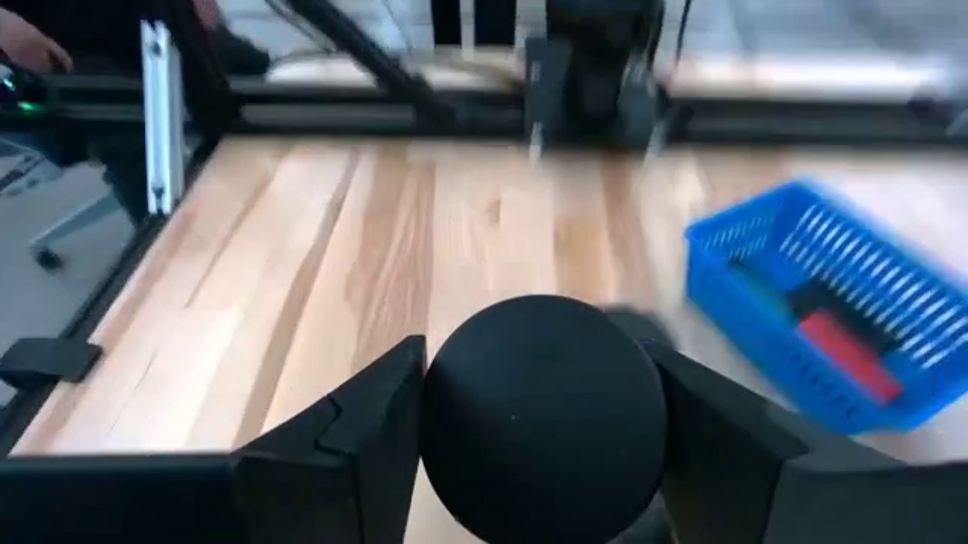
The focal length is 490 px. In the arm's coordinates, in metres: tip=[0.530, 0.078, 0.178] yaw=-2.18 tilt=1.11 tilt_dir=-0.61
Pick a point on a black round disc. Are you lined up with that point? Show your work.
Black round disc: at (540, 396)
Going straight down, the gripper lands at: (533, 358)
Error right in the image ≈ -0.001 m
Error up in the image ≈ -0.018 m
Image right, in the arm's axes = (cos(yaw), sin(yaw)) = (cos(-2.18), sin(-2.18)) = (-0.572, -0.820)
Image up, in the arm's axes = (-sin(yaw), cos(yaw)) = (0.820, -0.572)
Move = error right × image right + error up × image up = -0.001 × (-0.572, -0.820) + (-0.018) × (0.820, -0.572) = (-0.014, 0.011) m
Target = tip + move = (0.530, 0.078) + (-0.014, 0.011) = (0.516, 0.089) m
Length of the move = √((-0.014)² + 0.011²) = 0.018 m
Lined up (within 0.02 m)? 0.018 < 0.02, so yes
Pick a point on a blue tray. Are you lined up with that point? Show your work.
Blue tray: at (800, 280)
Going straight down, the gripper lands at: (533, 358)
Error right in the image ≈ 0.216 m
Error up in the image ≈ 0.176 m
Image right, in the arm's axes = (cos(yaw), sin(yaw)) = (cos(-2.18), sin(-2.18)) = (-0.572, -0.820)
Image up, in the arm's axes = (-sin(yaw), cos(yaw)) = (0.820, -0.572)
Move = error right × image right + error up × image up = 0.216 × (-0.572, -0.820) + 0.176 × (0.820, -0.572) = (0.021, -0.278) m
Target = tip + move = (0.530, 0.078) + (0.021, -0.278) = (0.551, -0.200) m
Length of the move = √(0.021² + (-0.278)²) = 0.279 m
Lined up (within 0.02 m)? 0.279 ≥ 0.02, so no
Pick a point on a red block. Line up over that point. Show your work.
Red block: at (840, 346)
Going straight down, the gripper lands at: (533, 358)
Error right in the image ≈ 0.207 m
Error up in the image ≈ 0.111 m
Image right, in the arm's axes = (cos(yaw), sin(yaw)) = (cos(-2.18), sin(-2.18)) = (-0.572, -0.820)
Image up, in the arm's axes = (-sin(yaw), cos(yaw)) = (0.820, -0.572)
Move = error right × image right + error up × image up = 0.207 × (-0.572, -0.820) + 0.111 × (0.820, -0.572) = (-0.027, -0.233) m
Target = tip + move = (0.530, 0.078) + (-0.027, -0.233) = (0.503, -0.155) m
Length of the move = √((-0.027)² + (-0.233)²) = 0.235 m
Lined up before moving (within 0.02 m)? 0.235 ≥ 0.02, so no
